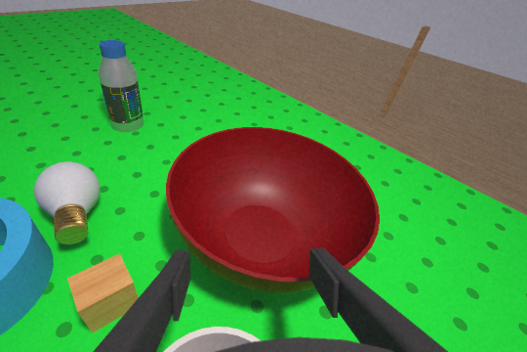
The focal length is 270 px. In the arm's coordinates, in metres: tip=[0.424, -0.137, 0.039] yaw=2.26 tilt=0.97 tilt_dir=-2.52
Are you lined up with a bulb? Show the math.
Bulb: at (67, 198)
Where the gripper would land if it went straight down: (235, 323)
Offset right in the picture ≈ -0.155 m
Offset up in the picture ≈ 0.087 m
Picture right, in the arm's axes = (cos(yaw), sin(yaw)) = (cos(2.26), sin(2.26)) = (-0.636, 0.772)
Picture up, in the arm's axes = (-sin(yaw), cos(yaw)) = (-0.772, -0.636)
Move = offset right × picture right + offset up × picture up = -0.155 × (-0.636, 0.772) + 0.087 × (-0.772, -0.636) = (0.031, -0.175) m
New position = tip + move = (0.424, -0.137) + (0.031, -0.175) = (0.455, -0.312) m
Length of the move = √(0.031² + (-0.175)²) = 0.178 m
Lined up (within 0.02 m)? 0.178 ≥ 0.02, so no
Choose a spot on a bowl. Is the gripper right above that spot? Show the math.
Bowl: at (269, 206)
Where the gripper would land if it went straight down: (235, 323)
Offset right in the picture ≈ 0.041 m
Offset up in the picture ≈ 0.124 m
Picture right, in the arm's axes = (cos(yaw), sin(yaw)) = (cos(2.26), sin(2.26)) = (-0.636, 0.772)
Picture up, in the arm's axes = (-sin(yaw), cos(yaw)) = (-0.772, -0.636)
Move = offset right × picture right + offset up × picture up = 0.041 × (-0.636, 0.772) + 0.124 × (-0.772, -0.636) = (-0.122, -0.047) m
New position = tip + move = (0.424, -0.137) + (-0.122, -0.047) = (0.302, -0.184) m
Length of the move = √((-0.122)² + (-0.047)²) = 0.131 m
Lined up (within 0.02 m)? 0.131 ≥ 0.02, so no
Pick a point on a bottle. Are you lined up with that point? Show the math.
Bottle: at (120, 87)
Where the gripper would land if it went straight down: (235, 323)
Offset right in the picture ≈ -0.153 m
Offset up in the picture ≈ 0.264 m
Picture right, in the arm's axes = (cos(yaw), sin(yaw)) = (cos(2.26), sin(2.26)) = (-0.636, 0.772)
Picture up, in the arm's axes = (-sin(yaw), cos(yaw)) = (-0.772, -0.636)
Move = offset right × picture right + offset up × picture up = -0.153 × (-0.636, 0.772) + 0.264 × (-0.772, -0.636) = (-0.107, -0.286) m
New position = tip + move = (0.424, -0.137) + (-0.107, -0.286) = (0.317, -0.423) m
Length of the move = √((-0.107)² + (-0.286)²) = 0.305 m
Lined up (within 0.02 m)? 0.305 ≥ 0.02, so no
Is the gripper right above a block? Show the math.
Block: at (102, 292)
Where the gripper would land if it went straight down: (235, 323)
Offset right in the picture ≈ -0.098 m
Offset up in the picture ≈ 0.005 m
Picture right, in the arm's axes = (cos(yaw), sin(yaw)) = (cos(2.26), sin(2.26)) = (-0.636, 0.772)
Picture up, in the arm's axes = (-sin(yaw), cos(yaw)) = (-0.772, -0.636)
Move = offset right × picture right + offset up × picture up = -0.098 × (-0.636, 0.772) + 0.005 × (-0.772, -0.636) = (0.058, -0.079) m
New position = tip + move = (0.424, -0.137) + (0.058, -0.079) = (0.482, -0.216) m
Length of the move = √(0.058² + (-0.079)²) = 0.098 m
Lined up (within 0.02 m)? 0.098 ≥ 0.02, so no
